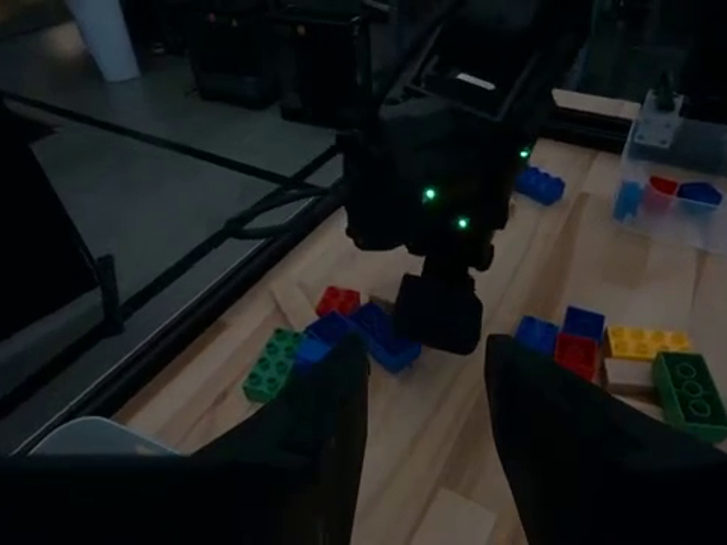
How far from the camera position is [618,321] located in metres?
0.434

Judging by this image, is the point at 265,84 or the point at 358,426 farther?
the point at 265,84

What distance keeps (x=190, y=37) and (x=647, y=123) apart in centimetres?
276.9

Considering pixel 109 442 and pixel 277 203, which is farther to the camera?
pixel 277 203

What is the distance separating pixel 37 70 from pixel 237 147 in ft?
6.866

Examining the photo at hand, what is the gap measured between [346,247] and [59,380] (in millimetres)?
1355

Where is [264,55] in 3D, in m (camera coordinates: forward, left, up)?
(2.670, 0.531, 1.170)

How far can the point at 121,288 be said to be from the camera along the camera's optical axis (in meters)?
1.792

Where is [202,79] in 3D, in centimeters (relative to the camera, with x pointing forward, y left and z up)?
(293.6, 94.6, 113.7)

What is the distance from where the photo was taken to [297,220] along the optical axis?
1.826ft

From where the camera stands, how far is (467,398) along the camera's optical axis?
0.386 m

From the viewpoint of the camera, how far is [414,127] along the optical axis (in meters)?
0.267

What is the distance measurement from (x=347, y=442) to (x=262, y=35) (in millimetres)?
2856

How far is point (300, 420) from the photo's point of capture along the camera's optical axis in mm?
67

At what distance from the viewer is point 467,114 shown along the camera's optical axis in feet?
0.902

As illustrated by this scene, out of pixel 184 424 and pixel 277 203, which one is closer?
pixel 184 424

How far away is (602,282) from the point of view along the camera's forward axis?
1.556ft

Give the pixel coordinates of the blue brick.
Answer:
(383, 339)
